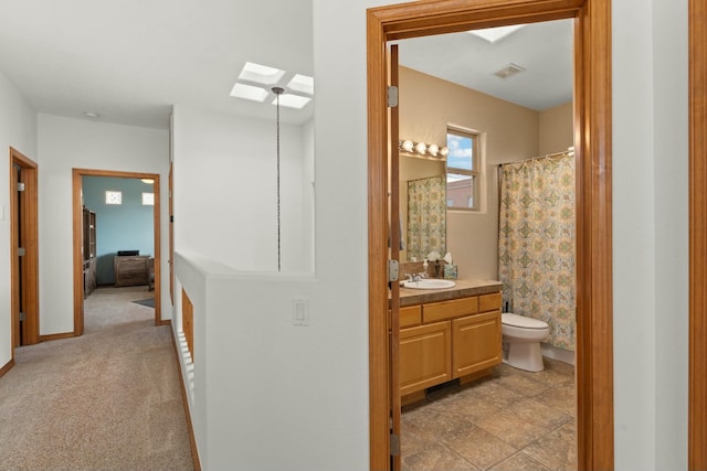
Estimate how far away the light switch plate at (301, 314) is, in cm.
141.3
